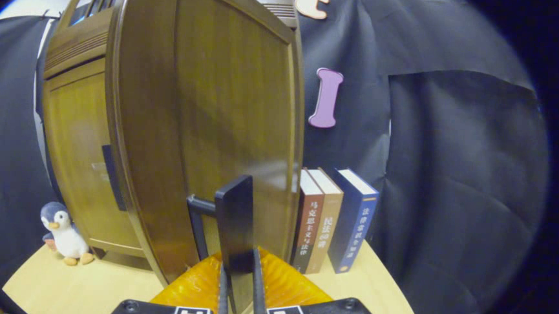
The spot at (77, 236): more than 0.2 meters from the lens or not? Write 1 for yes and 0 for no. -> 1
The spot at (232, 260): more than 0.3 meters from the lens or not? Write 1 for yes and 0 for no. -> 0
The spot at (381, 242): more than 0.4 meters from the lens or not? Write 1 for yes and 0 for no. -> 1
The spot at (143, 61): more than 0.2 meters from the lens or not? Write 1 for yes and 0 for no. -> 0
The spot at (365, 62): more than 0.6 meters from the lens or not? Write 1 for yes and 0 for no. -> 1
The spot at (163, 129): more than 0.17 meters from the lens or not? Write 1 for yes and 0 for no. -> 0
